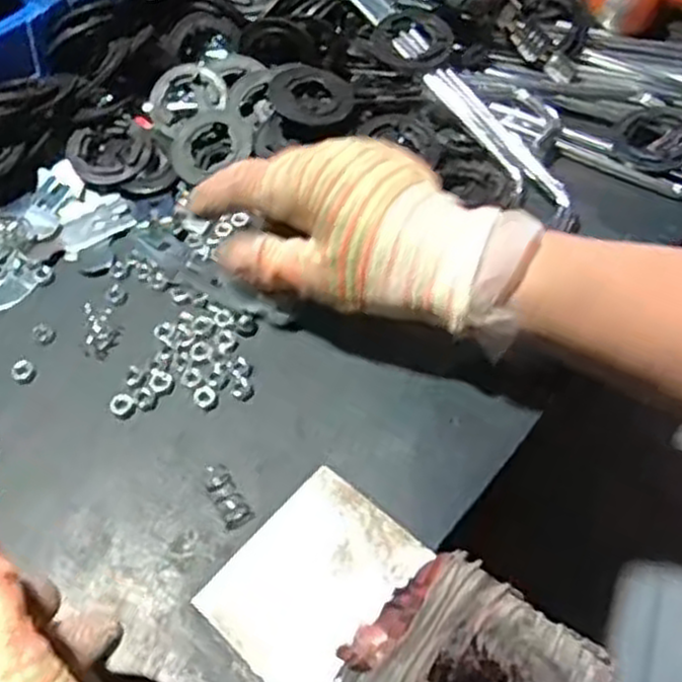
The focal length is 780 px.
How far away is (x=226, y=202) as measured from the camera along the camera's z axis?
0.351 meters

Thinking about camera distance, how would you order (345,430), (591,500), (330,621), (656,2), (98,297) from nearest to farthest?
(330,621), (345,430), (98,297), (656,2), (591,500)

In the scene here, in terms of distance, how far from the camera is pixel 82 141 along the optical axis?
0.430 meters

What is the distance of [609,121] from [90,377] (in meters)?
0.328

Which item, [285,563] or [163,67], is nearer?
[285,563]

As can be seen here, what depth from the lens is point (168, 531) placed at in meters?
0.328

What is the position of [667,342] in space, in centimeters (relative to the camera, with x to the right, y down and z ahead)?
(12.6, -0.2, 32.1)

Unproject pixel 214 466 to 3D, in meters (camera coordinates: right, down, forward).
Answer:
(-0.055, 0.052, 0.341)

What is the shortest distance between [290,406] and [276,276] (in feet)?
0.194

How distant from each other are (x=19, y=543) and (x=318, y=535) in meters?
0.120

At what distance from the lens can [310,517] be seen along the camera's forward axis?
32.8 centimetres

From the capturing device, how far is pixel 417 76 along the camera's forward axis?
46.2 cm

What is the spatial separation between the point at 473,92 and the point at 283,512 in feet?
0.907

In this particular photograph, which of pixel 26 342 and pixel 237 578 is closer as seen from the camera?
pixel 237 578

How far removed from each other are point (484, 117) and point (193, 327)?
0.209 meters

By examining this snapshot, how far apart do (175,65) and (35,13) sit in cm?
8.7

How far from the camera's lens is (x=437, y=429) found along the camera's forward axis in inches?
13.87

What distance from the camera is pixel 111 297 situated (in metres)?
0.394

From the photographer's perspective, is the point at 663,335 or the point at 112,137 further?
the point at 112,137

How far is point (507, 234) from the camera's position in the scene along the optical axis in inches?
13.06

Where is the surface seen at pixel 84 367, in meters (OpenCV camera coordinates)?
(-0.123, 0.012, 0.372)

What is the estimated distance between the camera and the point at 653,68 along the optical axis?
470 millimetres

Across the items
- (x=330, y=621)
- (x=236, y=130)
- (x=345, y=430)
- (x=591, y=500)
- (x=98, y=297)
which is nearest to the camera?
(x=330, y=621)
